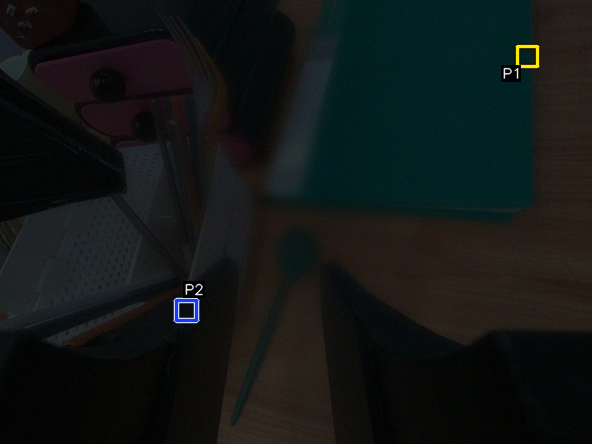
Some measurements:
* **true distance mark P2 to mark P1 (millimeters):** 418
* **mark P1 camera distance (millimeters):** 383
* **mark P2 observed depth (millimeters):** 93
